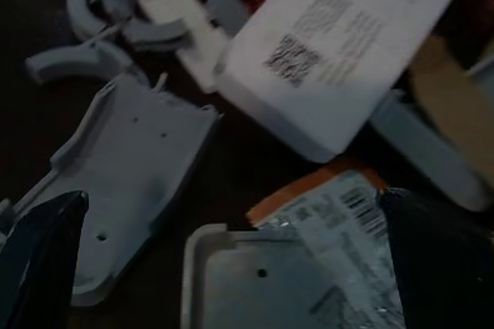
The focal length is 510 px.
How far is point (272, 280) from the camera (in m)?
0.154
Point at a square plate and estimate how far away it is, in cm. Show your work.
Position in the image: (258, 308)
Opposite edges: (180, 305), (341, 310)
Apparent span = √((341 - 180)² + (310 - 305)²) = 161 px
Real span ≈ 4.8 cm
Distance from the camera = focal length · real span / apparent span = 510 · 4.8 / 161 = 15.2 cm
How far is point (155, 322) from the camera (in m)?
0.149
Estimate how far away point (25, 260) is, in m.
0.078
